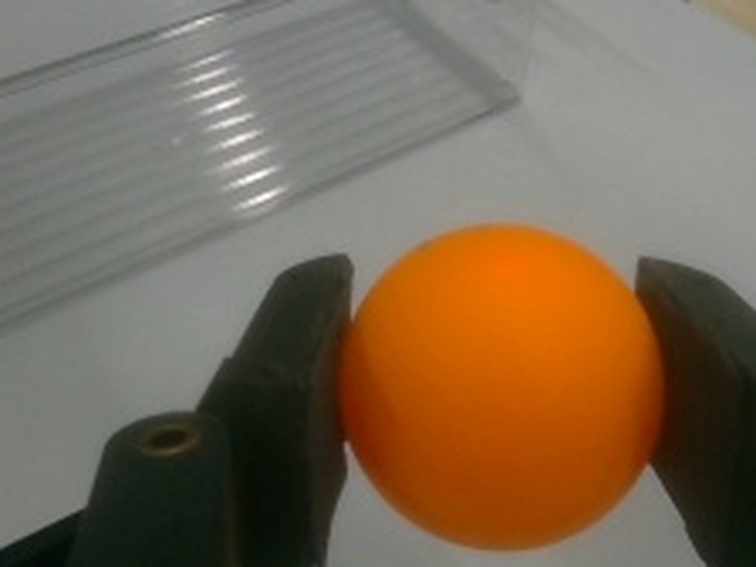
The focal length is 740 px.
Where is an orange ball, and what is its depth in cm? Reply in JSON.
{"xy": [501, 362], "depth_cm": 6.8}
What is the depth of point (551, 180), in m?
0.251
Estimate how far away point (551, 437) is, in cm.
6.8
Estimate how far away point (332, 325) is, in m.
0.083
